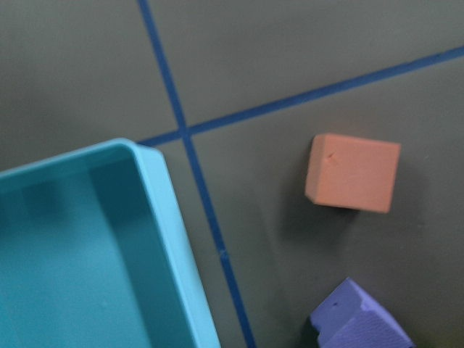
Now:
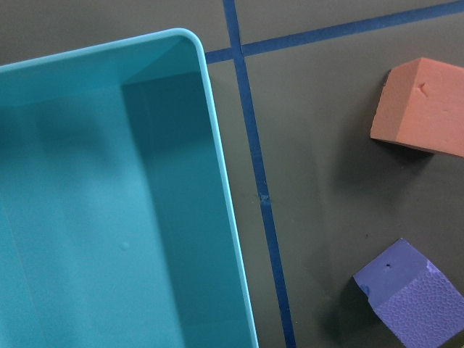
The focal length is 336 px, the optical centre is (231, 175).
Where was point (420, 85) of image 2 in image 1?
[328, 156]
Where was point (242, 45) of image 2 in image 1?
[188, 126]
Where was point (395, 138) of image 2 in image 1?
[315, 201]
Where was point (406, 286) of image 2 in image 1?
[344, 325]
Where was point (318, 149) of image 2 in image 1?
[263, 207]
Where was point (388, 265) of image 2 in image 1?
[335, 304]
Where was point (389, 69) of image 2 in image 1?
[313, 137]
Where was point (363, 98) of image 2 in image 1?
[296, 160]
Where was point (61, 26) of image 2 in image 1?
[36, 125]
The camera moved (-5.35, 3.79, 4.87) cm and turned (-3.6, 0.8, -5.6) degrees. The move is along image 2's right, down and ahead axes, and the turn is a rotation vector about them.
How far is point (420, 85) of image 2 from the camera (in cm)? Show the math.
Same point in image 1: (328, 156)
Lens distortion: small
With the camera's turn undone = (328, 156) rotated by (3.6, -0.8, 5.6) degrees = (326, 144)
Parallax in x = 326 - 420 = -94 px
Pixels from centre = 326 - 231 = 95 px
Depth = (focal length * move right - pixels from centre * move ahead) / parallax = (336 * (-5.35) - 95 * 4.87) / (-94) = (-1797.6 - 462.65) / (-94) = -2260.25 / (-94) = 24.0 cm
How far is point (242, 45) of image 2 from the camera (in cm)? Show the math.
Same point in image 1: (188, 126)
Lens distortion: small
With the camera's turn undone = (188, 126) rotated by (3.6, -0.8, 5.6) degrees = (189, 100)
Parallax in y = 100 - 45 = 55 px
Pixels from centre = 100 - 175 = -75 px
Depth = (focal length * move down - pixels from centre * move ahead) / parallax = (336 * 3.79 - (-75) * 4.87) / 55 = (1273.44 - (-365.25)) / 55 = 1638.69 / 55 = 29.8 cm
